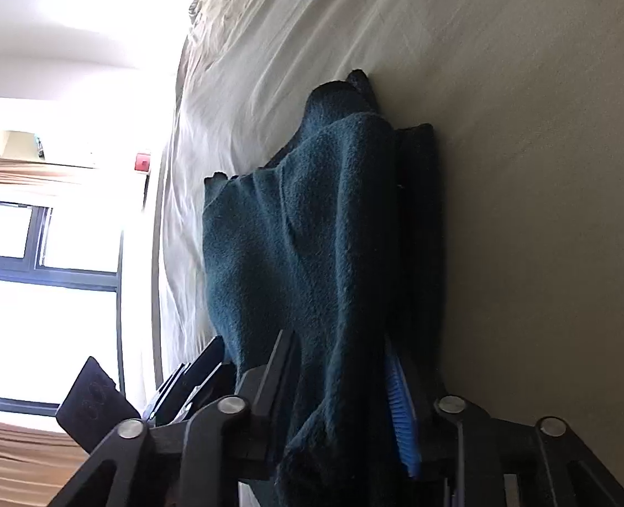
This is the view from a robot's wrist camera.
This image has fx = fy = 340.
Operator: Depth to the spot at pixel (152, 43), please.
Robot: 1830 millimetres.
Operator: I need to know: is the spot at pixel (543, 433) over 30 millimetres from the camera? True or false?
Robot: True.
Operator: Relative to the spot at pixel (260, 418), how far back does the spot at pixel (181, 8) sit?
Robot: 1453 millimetres.
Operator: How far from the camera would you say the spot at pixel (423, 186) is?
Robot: 133 millimetres.
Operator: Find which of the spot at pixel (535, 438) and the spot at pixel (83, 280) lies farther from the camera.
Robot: The spot at pixel (83, 280).
